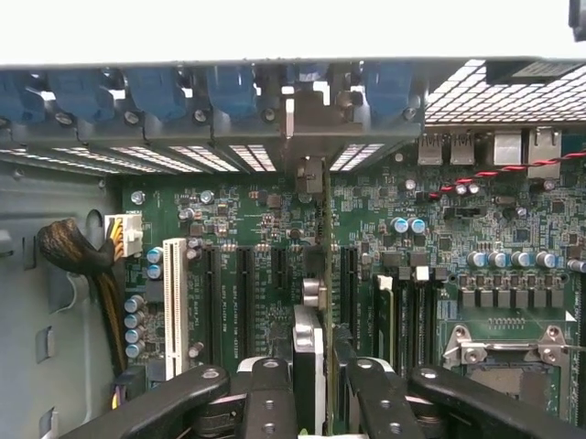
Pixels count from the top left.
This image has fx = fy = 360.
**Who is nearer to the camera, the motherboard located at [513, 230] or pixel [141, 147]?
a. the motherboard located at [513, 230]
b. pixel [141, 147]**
b

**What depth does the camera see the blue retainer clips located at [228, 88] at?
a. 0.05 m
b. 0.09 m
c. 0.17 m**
b

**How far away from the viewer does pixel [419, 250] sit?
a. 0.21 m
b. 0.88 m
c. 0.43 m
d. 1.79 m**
a

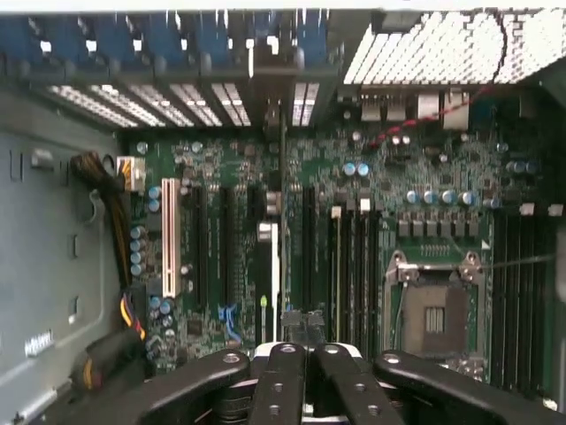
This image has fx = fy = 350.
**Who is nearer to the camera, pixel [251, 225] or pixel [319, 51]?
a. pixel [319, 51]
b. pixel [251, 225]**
a

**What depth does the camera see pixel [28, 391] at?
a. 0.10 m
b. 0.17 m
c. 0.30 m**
b

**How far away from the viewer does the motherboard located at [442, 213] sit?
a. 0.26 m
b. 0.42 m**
a

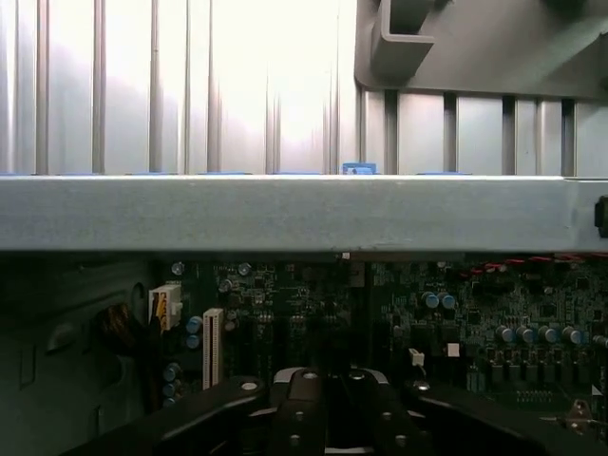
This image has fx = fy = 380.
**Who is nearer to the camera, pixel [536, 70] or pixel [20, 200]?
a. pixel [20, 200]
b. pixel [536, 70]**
a

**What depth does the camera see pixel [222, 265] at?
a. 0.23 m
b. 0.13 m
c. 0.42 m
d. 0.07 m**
a

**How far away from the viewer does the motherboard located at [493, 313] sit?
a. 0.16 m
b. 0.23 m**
b

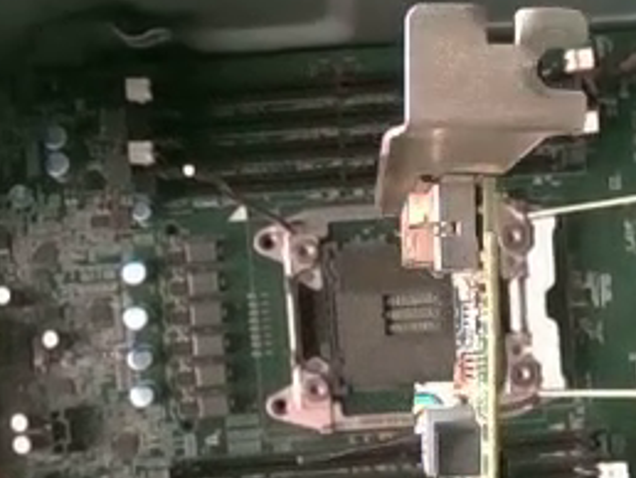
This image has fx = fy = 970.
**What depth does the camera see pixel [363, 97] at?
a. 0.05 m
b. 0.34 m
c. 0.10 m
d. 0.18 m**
b

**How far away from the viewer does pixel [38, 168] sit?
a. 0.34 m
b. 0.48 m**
a

